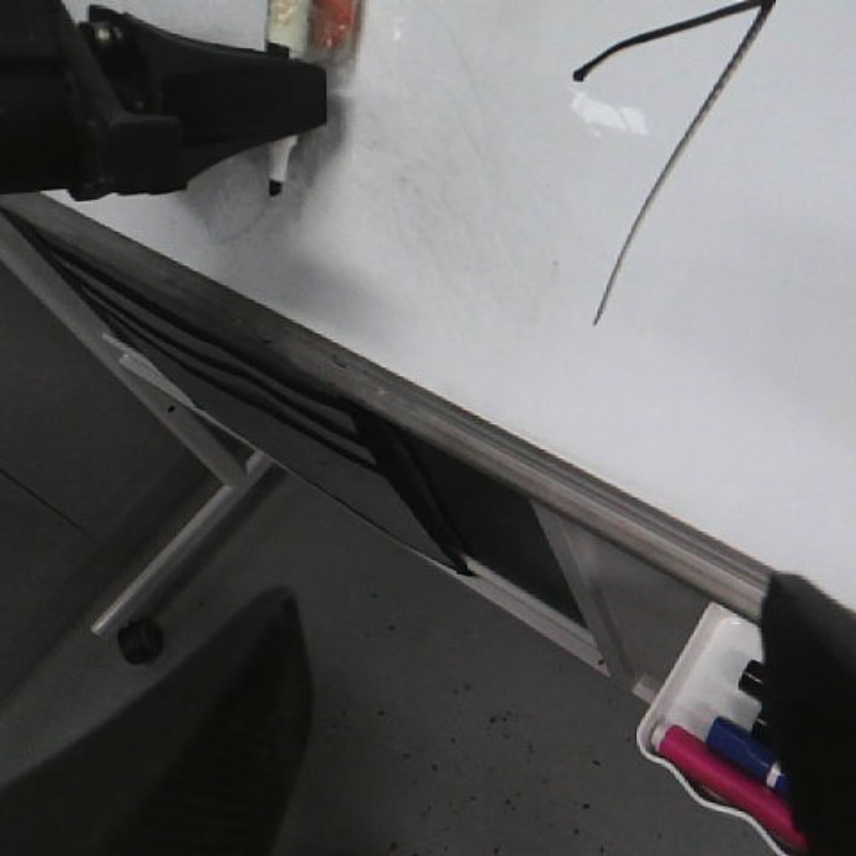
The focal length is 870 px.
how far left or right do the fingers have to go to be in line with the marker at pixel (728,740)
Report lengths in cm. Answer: 9.4 to the right
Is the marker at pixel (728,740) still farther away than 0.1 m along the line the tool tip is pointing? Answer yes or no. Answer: Yes
